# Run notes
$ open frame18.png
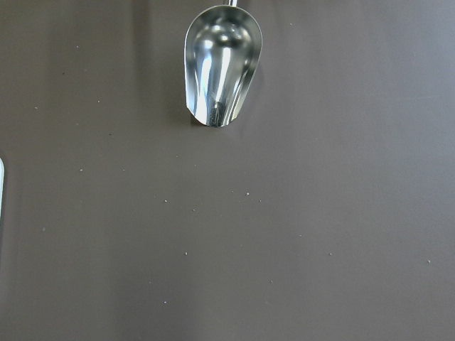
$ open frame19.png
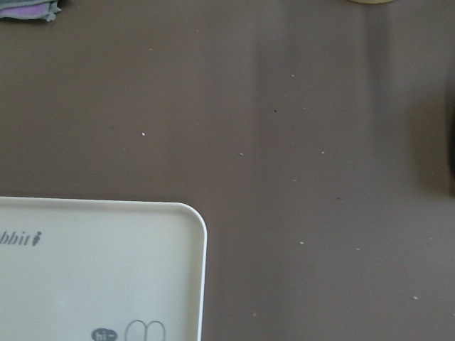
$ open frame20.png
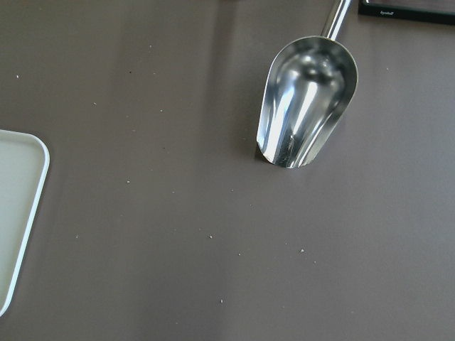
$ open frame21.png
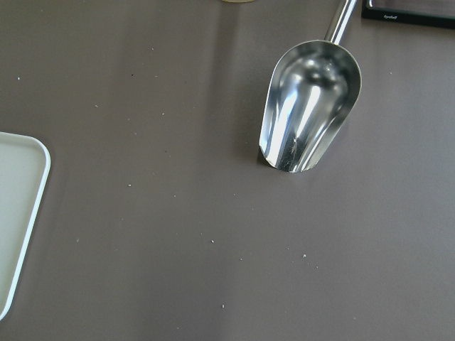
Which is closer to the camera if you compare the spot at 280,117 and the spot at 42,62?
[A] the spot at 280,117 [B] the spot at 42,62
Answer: [A] the spot at 280,117
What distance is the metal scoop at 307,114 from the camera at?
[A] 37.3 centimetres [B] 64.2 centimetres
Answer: [A] 37.3 centimetres
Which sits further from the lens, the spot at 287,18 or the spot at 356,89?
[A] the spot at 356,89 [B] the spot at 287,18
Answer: [B] the spot at 287,18
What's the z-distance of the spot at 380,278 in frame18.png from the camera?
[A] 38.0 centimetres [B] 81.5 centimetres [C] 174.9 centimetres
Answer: [A] 38.0 centimetres
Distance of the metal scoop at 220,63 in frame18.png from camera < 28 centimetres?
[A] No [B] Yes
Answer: [A] No
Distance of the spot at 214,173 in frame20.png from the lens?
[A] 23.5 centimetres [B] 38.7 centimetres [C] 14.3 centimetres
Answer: [B] 38.7 centimetres
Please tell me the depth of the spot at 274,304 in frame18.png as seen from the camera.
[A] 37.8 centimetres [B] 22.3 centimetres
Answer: [A] 37.8 centimetres
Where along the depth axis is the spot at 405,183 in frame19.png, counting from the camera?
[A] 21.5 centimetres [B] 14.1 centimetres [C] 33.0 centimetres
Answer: [C] 33.0 centimetres
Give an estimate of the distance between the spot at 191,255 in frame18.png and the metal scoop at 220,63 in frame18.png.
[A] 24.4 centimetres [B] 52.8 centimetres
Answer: [A] 24.4 centimetres
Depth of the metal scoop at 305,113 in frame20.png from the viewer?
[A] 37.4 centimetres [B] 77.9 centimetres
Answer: [A] 37.4 centimetres
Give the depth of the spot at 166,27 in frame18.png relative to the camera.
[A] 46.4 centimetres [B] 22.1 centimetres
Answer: [A] 46.4 centimetres
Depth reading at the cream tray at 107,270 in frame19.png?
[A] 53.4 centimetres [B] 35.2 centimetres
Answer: [B] 35.2 centimetres
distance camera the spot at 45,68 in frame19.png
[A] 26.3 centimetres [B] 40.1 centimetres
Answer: [B] 40.1 centimetres
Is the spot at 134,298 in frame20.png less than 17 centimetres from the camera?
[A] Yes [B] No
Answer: [B] No
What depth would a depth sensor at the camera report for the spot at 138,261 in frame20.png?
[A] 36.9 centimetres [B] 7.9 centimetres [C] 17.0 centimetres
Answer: [A] 36.9 centimetres
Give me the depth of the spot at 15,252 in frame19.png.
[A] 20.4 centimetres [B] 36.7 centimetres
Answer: [B] 36.7 centimetres
